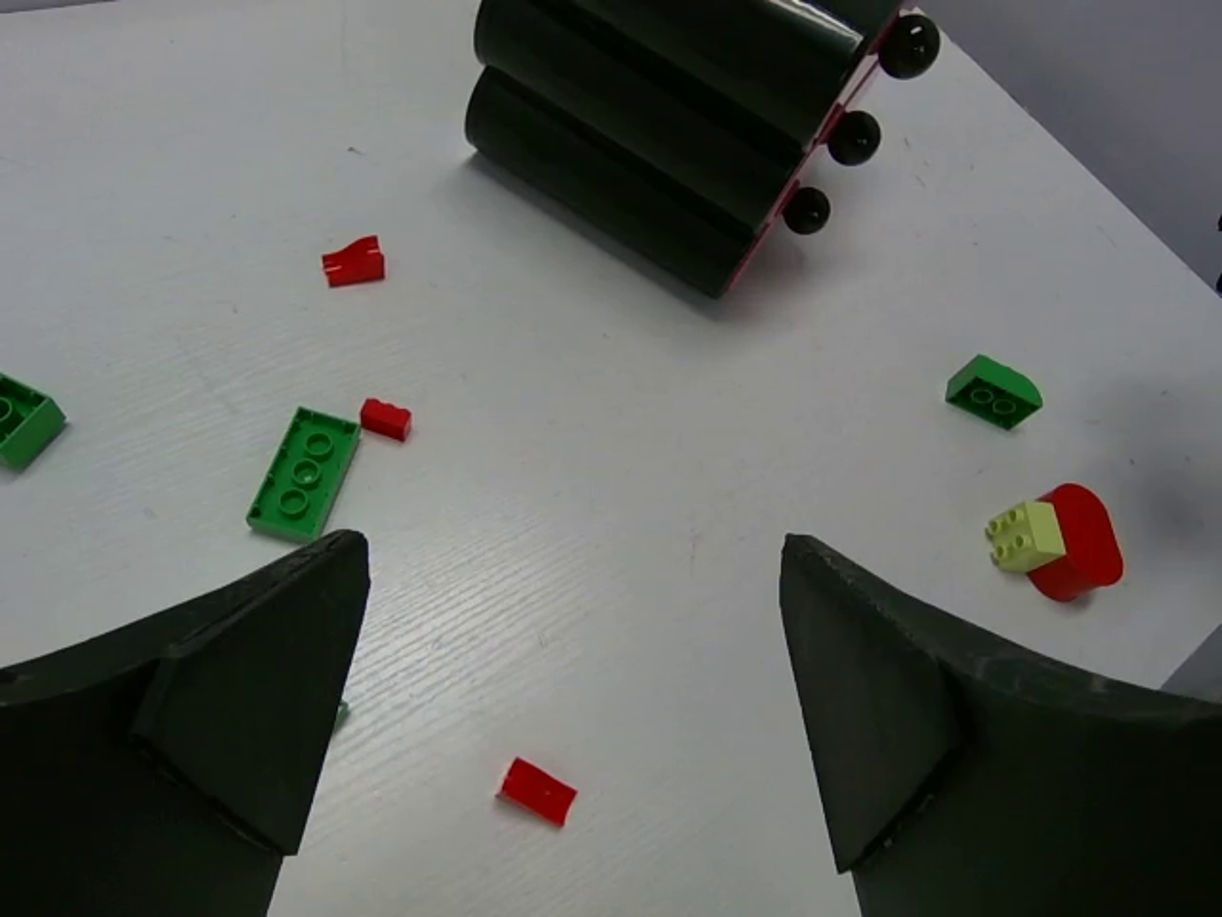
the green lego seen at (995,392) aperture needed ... 35 millimetres
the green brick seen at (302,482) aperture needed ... 35 millimetres
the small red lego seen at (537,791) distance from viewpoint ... 318 millimetres
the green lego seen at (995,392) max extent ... 52 millimetres
